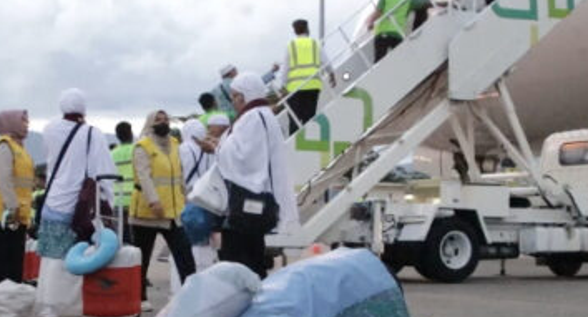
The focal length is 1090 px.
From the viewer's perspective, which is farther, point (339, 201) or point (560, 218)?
point (560, 218)

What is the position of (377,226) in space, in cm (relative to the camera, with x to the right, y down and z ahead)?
(91, 74, 1182)

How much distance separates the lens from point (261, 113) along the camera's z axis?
6095mm

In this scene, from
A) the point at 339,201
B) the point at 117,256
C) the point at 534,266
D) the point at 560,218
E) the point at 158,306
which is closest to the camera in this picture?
the point at 117,256

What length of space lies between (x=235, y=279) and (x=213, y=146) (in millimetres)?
5648

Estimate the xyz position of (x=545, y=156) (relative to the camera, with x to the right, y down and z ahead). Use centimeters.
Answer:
(344, -2, 1502)

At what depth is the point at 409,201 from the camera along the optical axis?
43.5 feet

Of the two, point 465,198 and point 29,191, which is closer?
point 29,191

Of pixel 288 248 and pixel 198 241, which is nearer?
pixel 198 241

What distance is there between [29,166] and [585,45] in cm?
990

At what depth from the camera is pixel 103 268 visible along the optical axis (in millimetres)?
7056

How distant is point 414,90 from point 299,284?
352 inches

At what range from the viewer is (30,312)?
25.3ft

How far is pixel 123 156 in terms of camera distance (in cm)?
1173

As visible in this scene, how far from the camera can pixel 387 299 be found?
4.04m

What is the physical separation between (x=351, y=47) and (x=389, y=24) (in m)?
0.51

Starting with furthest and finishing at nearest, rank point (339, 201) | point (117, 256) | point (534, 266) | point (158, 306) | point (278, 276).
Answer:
point (534, 266)
point (339, 201)
point (158, 306)
point (117, 256)
point (278, 276)

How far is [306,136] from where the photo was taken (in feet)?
36.0

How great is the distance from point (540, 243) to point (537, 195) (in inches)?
27.0

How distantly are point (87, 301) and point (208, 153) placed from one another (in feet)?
9.88

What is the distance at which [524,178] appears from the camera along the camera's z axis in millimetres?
14270

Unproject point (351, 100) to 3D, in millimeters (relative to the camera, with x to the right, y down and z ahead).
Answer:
(590, -599, 11301)

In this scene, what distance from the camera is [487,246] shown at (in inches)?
500
